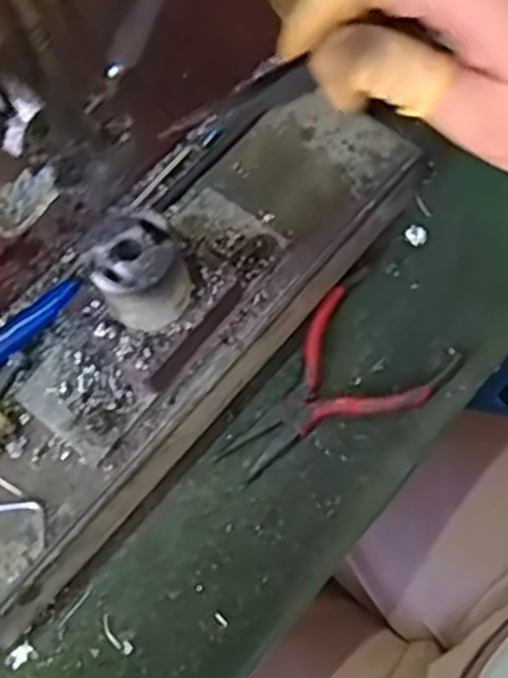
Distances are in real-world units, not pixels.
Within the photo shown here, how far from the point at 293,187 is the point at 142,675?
235 mm

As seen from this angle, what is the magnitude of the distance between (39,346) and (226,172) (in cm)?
12.0

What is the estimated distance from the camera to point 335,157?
38.0 centimetres

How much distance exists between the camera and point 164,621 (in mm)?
351

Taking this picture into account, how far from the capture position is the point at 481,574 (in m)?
0.53

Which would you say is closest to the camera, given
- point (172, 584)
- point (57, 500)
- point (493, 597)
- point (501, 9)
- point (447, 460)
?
point (501, 9)

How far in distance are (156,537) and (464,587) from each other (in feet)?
0.84

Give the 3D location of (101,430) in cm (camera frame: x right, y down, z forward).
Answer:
(-6.3, 3.8, 32.1)

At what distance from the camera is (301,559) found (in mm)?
359

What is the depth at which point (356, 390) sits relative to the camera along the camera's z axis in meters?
0.39

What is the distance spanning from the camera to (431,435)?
378 millimetres

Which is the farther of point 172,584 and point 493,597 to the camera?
point 493,597

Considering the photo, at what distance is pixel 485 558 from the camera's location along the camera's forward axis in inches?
20.75

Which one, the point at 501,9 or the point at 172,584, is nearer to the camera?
the point at 501,9

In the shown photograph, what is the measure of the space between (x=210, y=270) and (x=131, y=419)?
0.230 ft

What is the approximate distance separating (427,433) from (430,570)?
0.19m

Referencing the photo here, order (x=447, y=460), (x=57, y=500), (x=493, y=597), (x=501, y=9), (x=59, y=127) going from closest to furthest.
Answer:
(x=59, y=127) < (x=501, y=9) < (x=57, y=500) < (x=493, y=597) < (x=447, y=460)

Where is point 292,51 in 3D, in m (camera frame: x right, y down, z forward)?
(0.013, -0.094, 0.263)

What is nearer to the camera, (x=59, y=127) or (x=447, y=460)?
(x=59, y=127)

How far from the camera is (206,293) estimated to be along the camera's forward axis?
1.061ft

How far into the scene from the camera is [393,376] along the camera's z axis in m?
0.39

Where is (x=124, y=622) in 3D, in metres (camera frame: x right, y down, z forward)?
(-0.060, 0.131, 0.353)

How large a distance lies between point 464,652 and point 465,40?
14.47 inches
